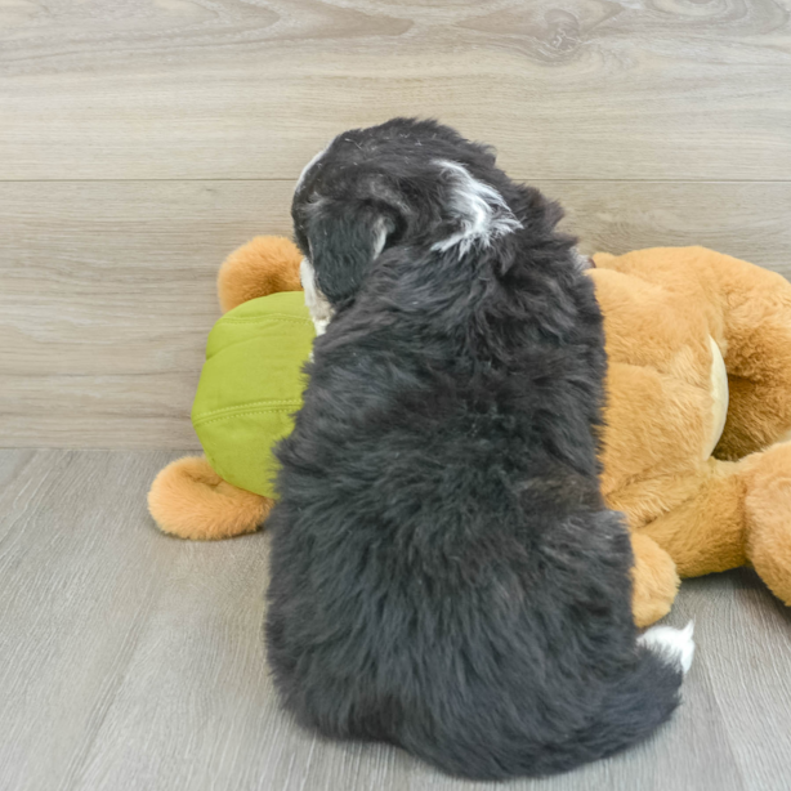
**Identify the one closer to the camera: the black puppy or the brown teddy bear at (657, 437).
A) the brown teddy bear B) the black puppy**
B) the black puppy

**Given 30in, is the surface at (231, 658) nearer the camera than that?
A) No B) Yes**
B) Yes

**How far away from the viewer does the surface at (783, 695) sit?
A) 22.2in B) 37.0in C) 61.7in**
A) 22.2in

